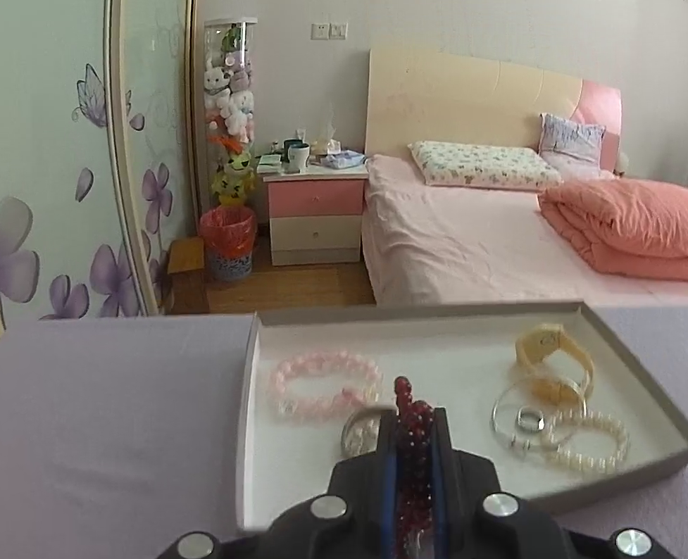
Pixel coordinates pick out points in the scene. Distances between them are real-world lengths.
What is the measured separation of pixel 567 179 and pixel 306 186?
124.3 cm

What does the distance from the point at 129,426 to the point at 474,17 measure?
2.288 metres

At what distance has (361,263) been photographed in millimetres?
2089

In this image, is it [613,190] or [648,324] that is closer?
[648,324]

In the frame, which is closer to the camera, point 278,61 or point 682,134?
point 278,61

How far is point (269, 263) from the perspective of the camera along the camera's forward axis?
2.097 meters

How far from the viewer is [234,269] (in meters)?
1.916

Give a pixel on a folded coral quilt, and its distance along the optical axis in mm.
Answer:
(641, 231), 1075 mm

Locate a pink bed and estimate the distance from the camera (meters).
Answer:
(472, 253), 1.255 meters

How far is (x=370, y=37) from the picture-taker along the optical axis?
75.20 inches

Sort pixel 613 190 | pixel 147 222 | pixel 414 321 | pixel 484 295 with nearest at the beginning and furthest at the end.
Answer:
pixel 414 321 < pixel 484 295 < pixel 613 190 < pixel 147 222

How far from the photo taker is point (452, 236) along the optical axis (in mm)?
1353

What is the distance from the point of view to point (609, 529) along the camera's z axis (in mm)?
208

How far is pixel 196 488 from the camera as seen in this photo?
0.253 m

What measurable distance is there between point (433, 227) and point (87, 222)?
3.596 feet

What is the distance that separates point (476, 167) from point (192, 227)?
1428 mm

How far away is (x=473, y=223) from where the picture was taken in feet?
4.784

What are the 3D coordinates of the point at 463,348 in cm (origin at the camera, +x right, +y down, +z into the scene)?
(10.7, 6.2, 37.7)

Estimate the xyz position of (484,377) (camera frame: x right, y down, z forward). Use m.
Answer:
(0.118, 0.082, 0.345)

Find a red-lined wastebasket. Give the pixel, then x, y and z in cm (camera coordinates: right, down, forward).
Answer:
(229, 242), at (-50.6, -16.6, 185.3)

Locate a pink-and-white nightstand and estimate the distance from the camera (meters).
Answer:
(317, 217), 1.983 meters
